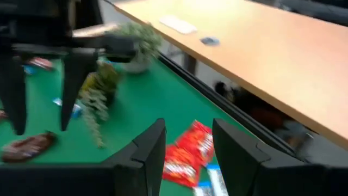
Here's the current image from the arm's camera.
How far am I from the red packet at pixel (189,150), measured at the fingertips?
Answer: 25.5cm
